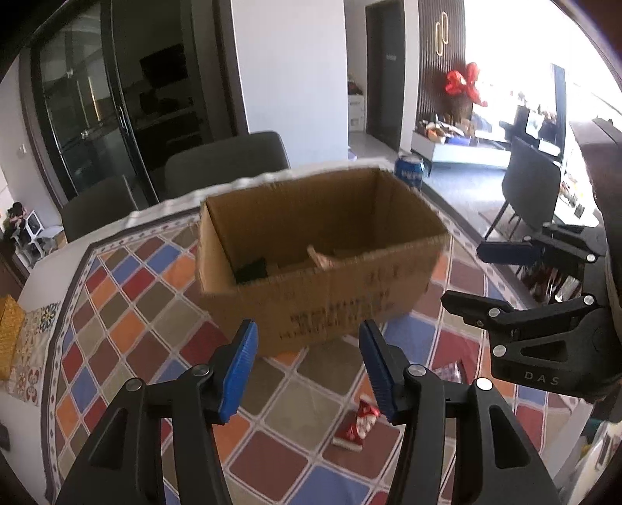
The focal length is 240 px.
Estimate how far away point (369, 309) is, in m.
0.249
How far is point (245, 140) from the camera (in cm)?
61.1
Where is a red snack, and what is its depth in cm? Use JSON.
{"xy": [350, 437], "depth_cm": 19.5}
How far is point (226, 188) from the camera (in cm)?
59.4
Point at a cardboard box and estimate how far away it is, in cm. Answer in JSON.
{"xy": [359, 209], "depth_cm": 33.3}
